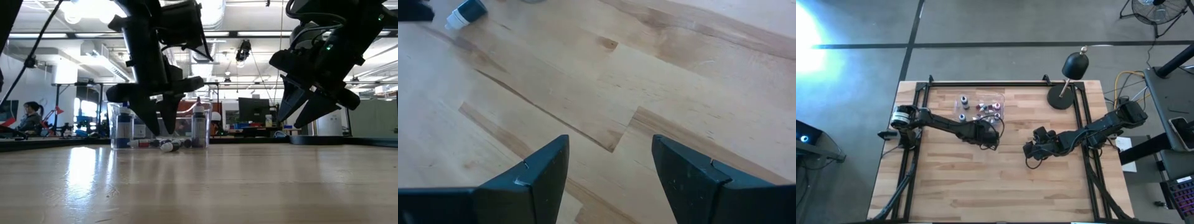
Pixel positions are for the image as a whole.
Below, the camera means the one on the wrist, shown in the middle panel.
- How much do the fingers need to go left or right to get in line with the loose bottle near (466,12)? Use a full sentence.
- The left/right displacement of the loose bottle near (466,12) relative to the tool tip is 15.0 centimetres to the left.
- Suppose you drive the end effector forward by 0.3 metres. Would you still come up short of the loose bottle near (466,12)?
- no
